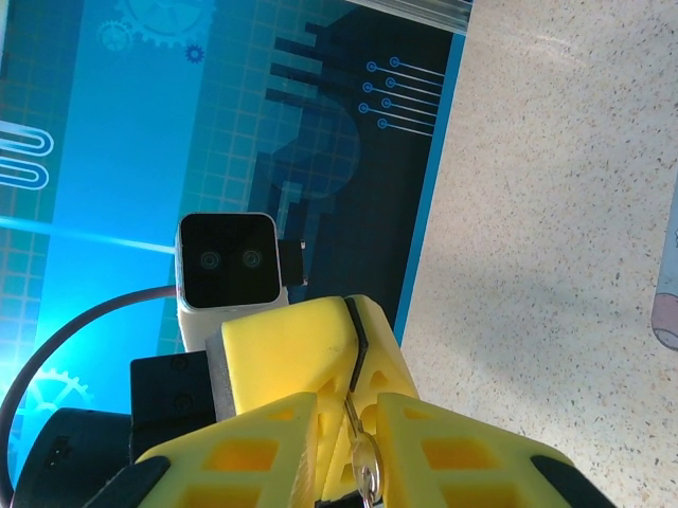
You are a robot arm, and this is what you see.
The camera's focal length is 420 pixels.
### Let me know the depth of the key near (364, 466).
9.3 centimetres

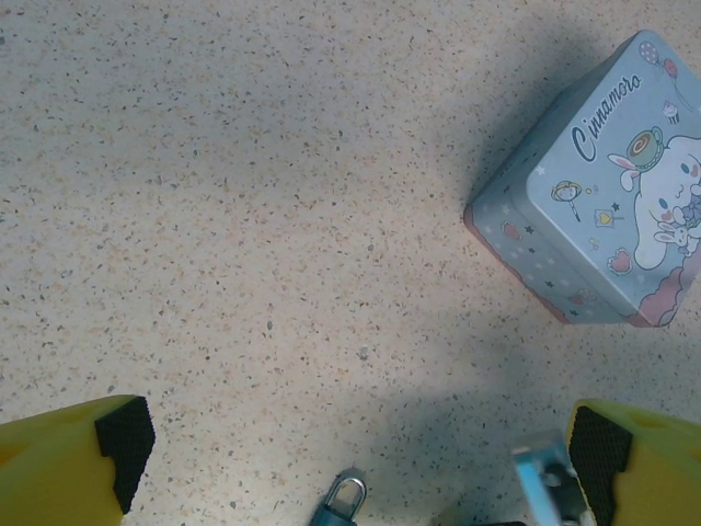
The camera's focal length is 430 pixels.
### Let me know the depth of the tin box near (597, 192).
25.7 centimetres

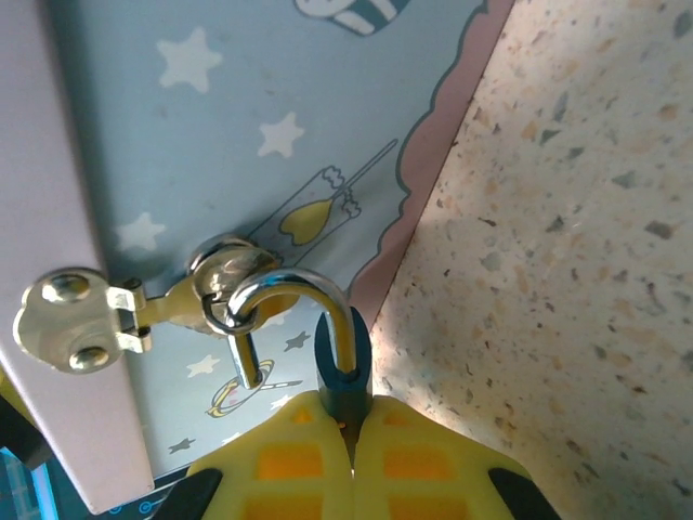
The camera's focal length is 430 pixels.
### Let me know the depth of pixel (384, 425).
7.8 centimetres

